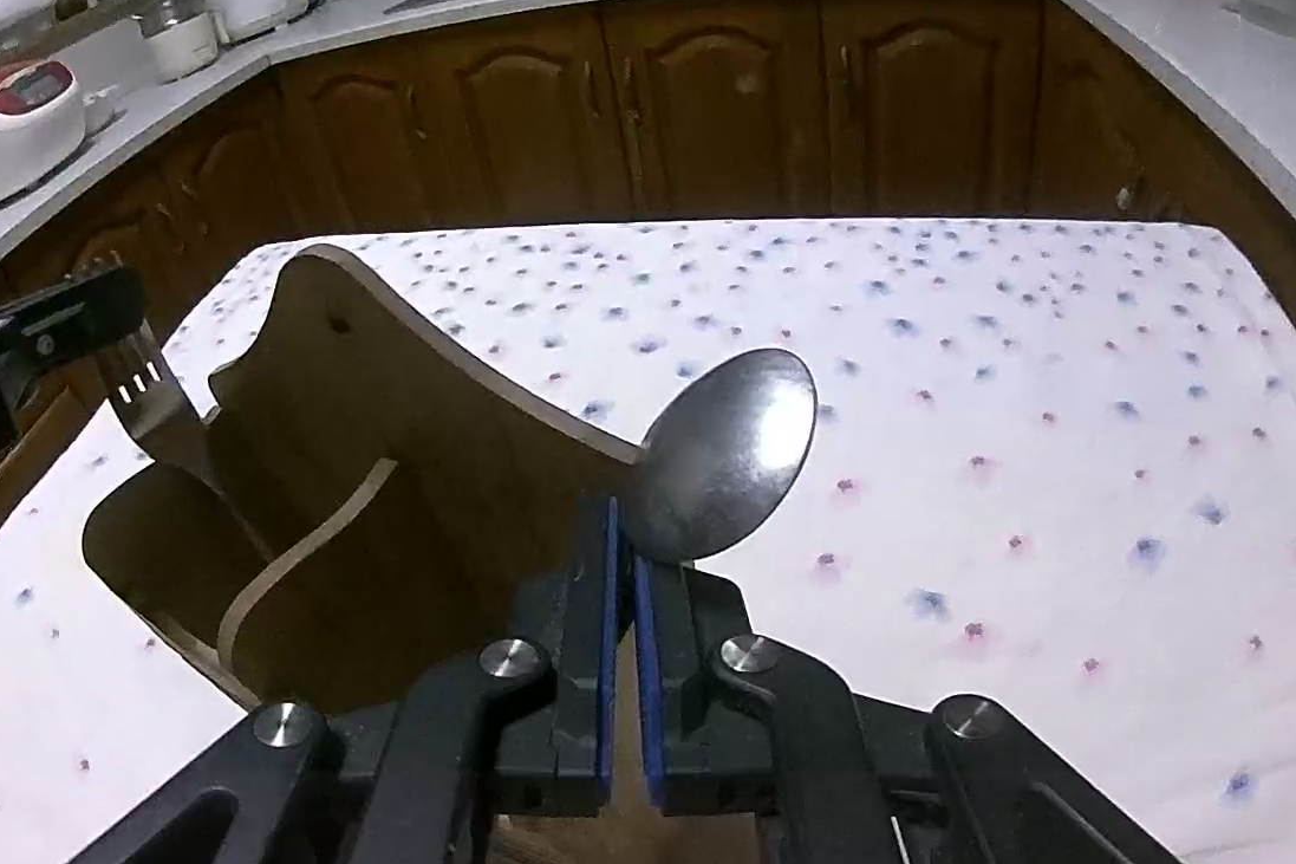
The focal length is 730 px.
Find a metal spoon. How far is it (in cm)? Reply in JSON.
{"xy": [729, 454], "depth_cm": 10.2}
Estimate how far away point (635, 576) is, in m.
0.102
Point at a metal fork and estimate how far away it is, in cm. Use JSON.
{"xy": [144, 395], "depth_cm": 16.4}
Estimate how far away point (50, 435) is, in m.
0.854
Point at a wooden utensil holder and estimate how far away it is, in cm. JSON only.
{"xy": [410, 460], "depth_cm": 15.7}
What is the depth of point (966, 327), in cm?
35.1
